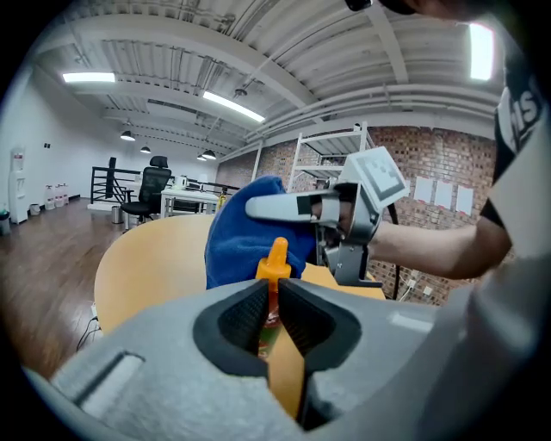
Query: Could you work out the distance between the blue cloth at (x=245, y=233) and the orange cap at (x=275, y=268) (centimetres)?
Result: 5.8 centimetres.
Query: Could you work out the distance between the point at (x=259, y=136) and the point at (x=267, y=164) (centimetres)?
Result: 90.5 centimetres.
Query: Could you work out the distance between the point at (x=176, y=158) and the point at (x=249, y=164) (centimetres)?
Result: 323.9 centimetres.
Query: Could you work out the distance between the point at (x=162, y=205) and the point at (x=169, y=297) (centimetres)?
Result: 168.1 centimetres.
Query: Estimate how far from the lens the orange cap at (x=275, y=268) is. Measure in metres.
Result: 0.108 metres.
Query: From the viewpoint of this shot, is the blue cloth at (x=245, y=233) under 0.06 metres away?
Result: No.
